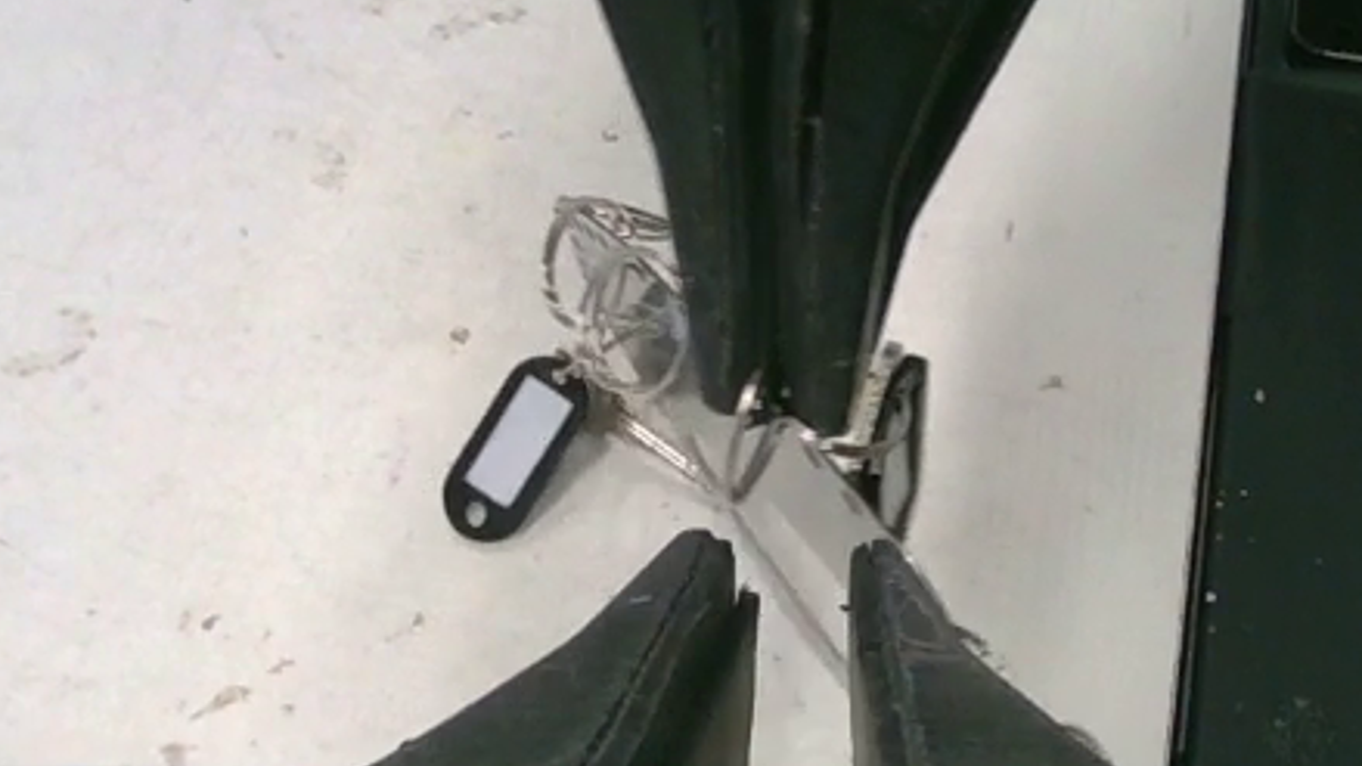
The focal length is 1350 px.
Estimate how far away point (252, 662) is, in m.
0.31
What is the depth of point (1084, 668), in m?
0.30
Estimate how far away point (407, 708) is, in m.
0.30
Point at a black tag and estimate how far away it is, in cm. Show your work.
Pixel: (501, 476)
Edges: (464, 535), (566, 365)
Size in the image = sqrt((566 - 464)**2 + (535 - 365)**2) = 198 px
Physical size ~ 4.9 cm
Depth = focal length * physical size / size in the image = 1350 * 4.9 / 198 = 33.4 cm
